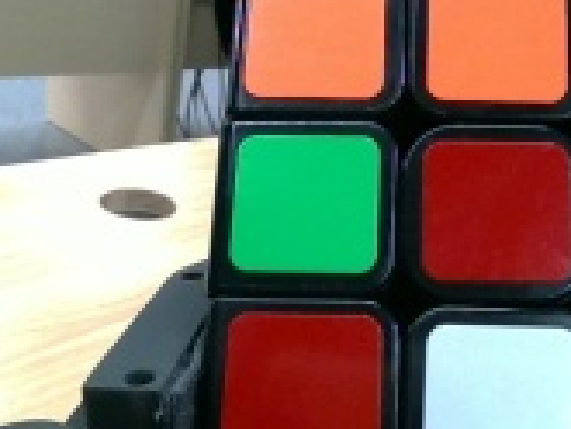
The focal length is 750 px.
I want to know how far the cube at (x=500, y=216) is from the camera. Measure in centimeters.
Depth: 7.9 centimeters.
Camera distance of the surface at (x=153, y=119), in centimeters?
Looks like 202.9 centimeters.
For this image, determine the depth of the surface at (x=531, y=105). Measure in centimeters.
I'd say 8.3 centimeters.
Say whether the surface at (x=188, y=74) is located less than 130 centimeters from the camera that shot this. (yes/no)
No.
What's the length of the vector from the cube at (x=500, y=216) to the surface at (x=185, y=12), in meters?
They're about 1.927 meters apart.
